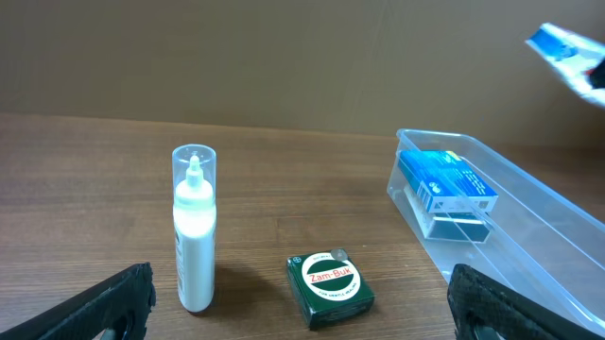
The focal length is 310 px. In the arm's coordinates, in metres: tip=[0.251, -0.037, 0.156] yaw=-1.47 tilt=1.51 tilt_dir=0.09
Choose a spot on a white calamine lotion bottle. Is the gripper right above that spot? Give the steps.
White calamine lotion bottle: pixel (194, 157)
Spot straight below the gripper: below the image
Offset right in the image ≈ -0.070 m
Offset up in the image ≈ 0.117 m
Image right, in the arm's axes = (cos(yaw), sin(yaw)) = (cos(-1.47), sin(-1.47)) = (0.101, -0.995)
Image up, in the arm's axes = (-sin(yaw), cos(yaw)) = (0.995, 0.101)
Move = offset right × image right + offset up × image up = -0.070 × (0.101, -0.995) + 0.117 × (0.995, 0.101) = (0.109, 0.081) m
Target = tip + move = (0.251, -0.037) + (0.109, 0.081) = (0.360, 0.044) m
Length of the move = √(0.109² + 0.081²) = 0.136 m
Lined up (within 0.02 m)? 0.136 ≥ 0.02, so no
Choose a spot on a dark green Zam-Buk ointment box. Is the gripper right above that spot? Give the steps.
Dark green Zam-Buk ointment box: pixel (331, 288)
Spot straight below the gripper: below the image
Offset right in the image ≈ 0.048 m
Offset up in the image ≈ 0.120 m
Image right, in the arm's axes = (cos(yaw), sin(yaw)) = (cos(-1.47), sin(-1.47)) = (0.101, -0.995)
Image up, in the arm's axes = (-sin(yaw), cos(yaw)) = (0.995, 0.101)
Move = offset right × image right + offset up × image up = 0.048 × (0.101, -0.995) + 0.120 × (0.995, 0.101) = (0.124, -0.036) m
Target = tip + move = (0.251, -0.037) + (0.124, -0.036) = (0.375, -0.073) m
Length of the move = √(0.124² + (-0.036)²) = 0.129 m
Lined up (within 0.02 m)? 0.129 ≥ 0.02, so no
